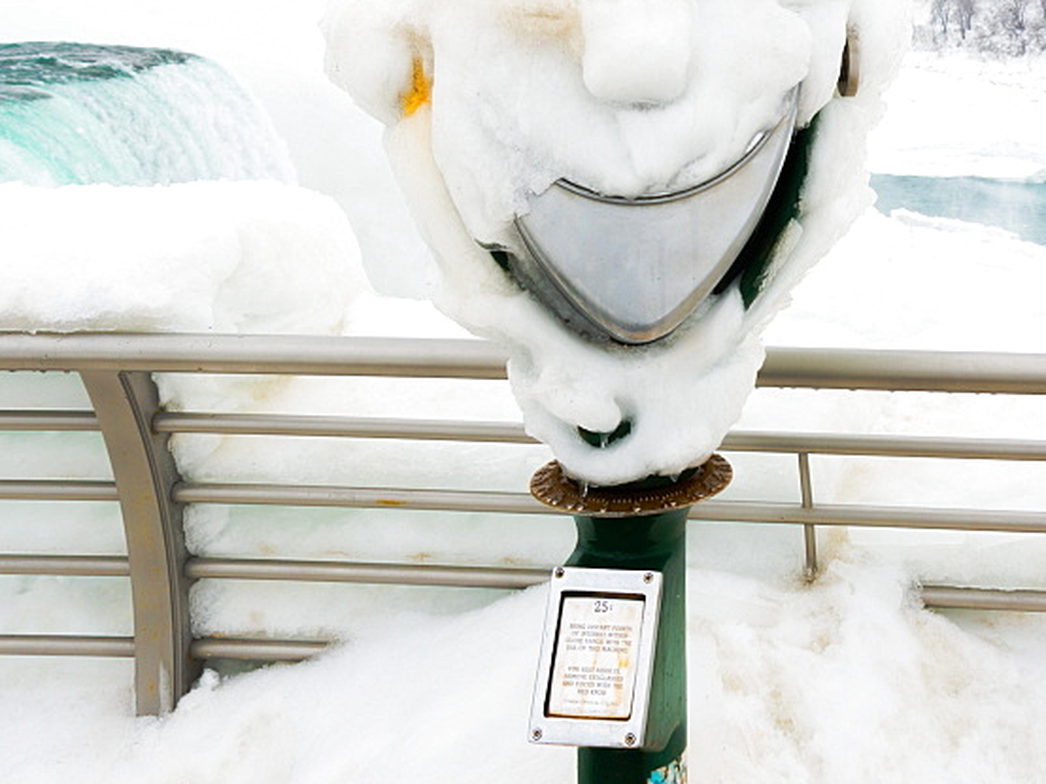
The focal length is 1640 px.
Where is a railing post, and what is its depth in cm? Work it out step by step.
Location: (148, 533)
Endpoints: (125, 374), (170, 707)
Apparent size = √((170 − 125)² + (707 − 374)²) = 336 px
Physical size ≈ 68.0 cm
Depth = focal length × physical size / apparent size = 1640 × 68.0 / 336 = 331.9 cm
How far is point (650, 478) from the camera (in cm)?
254.3
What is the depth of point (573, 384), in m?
2.448
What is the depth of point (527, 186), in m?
2.355
